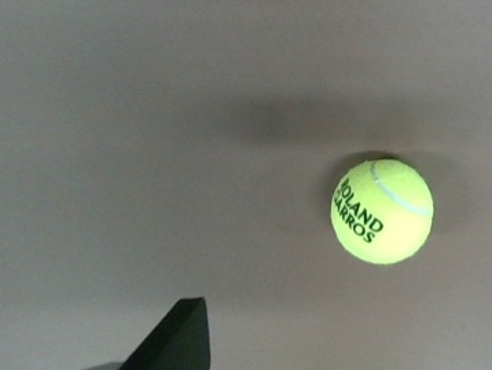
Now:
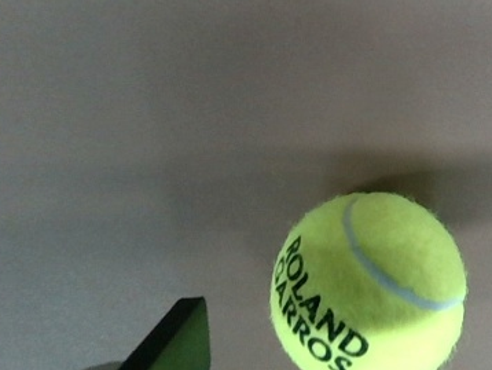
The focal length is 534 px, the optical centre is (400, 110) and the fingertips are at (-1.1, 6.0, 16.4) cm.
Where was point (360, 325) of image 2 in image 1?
[379, 215]
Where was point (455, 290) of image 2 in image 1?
[426, 206]
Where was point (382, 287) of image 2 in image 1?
[390, 199]
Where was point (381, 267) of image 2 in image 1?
[389, 190]
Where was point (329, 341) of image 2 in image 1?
[364, 224]
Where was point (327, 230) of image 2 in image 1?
[363, 174]
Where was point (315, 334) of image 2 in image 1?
[357, 221]
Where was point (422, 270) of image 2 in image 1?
[409, 192]
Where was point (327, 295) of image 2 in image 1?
[363, 202]
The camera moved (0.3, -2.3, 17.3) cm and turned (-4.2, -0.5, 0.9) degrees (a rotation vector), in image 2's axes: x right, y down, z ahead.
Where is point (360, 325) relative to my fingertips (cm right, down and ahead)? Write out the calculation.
Same point in image 1: (379, 215)
Lens distortion: small
Corrected for the turn = (379, 215) rotated by (4.2, 0.5, -0.9) degrees = (385, 175)
Disparity in y = 175 − 325 = -150 px
Pixels from centre = 175 − 110 = 65 px
Depth = (focal length × move down − pixels from centre × move ahead) ÷ disparity = (534 × (-2.3) − 65 × 17.3) ÷ (-150) = (-1228.2 − 1124.5) ÷ (-150) = -2352.7 ÷ (-150) = 15.7 cm
Right of the camera = (x − centre x) × depth ÷ focal length = (360 − 400) × 15.7 ÷ 534 = -1.2 cm
Down from the camera = (y − centre y) × depth ÷ focal length = (325 − 110) × 15.7 ÷ 534 = 6.3 cm
Offset = (right, down, depth) − fingertips = (-1.2, 6.3, 15.7) − (-1.1, 6.0, 16.4) = (-0.1, 0.3, -0.7) cm
Between the fingers? yes
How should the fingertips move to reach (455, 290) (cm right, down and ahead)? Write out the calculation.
Same point in image 1: (426, 206)
Lens distortion: small
Corrected for the turn = (426, 206) rotated by (4.2, 0.5, -0.9) degrees = (432, 166)
Disparity in y = 166 − 290 = -124 px
Pixels from centre = 166 − 110 = 56 px
Depth = (focal length × move down − pixels from centre × move ahead) ÷ disparity = (534 × (-2.3) − 56 × 17.3) ÷ (-124) = (-1228.2 − 968.8) ÷ (-124) = -2197 ÷ (-124) = 17.7 cm
Right of the camera = (x − centre x) × depth ÷ focal length = (455 − 400) × 17.7 ÷ 534 = 1.8 cm
Down from the camera = (y − centre y) × depth ÷ focal length = (290 − 110) × 17.7 ÷ 534 = 6.0 cm
Offset = (right, down, depth) − fingertips = (1.8, 6.0, 17.7) − (-1.1, 6.0, 16.4) = (2.9, 0.0, 1.3) cm
Between the fingers? maybe
